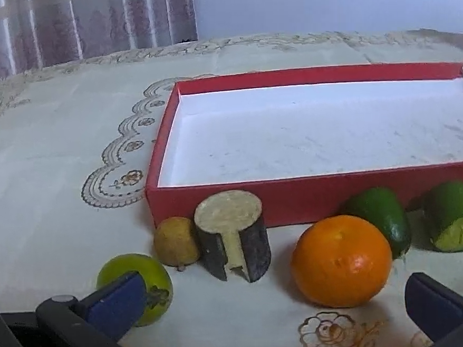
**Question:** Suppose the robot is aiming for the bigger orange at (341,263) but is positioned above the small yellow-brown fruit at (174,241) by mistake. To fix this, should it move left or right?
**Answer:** right

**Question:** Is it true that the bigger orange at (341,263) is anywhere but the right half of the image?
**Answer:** no

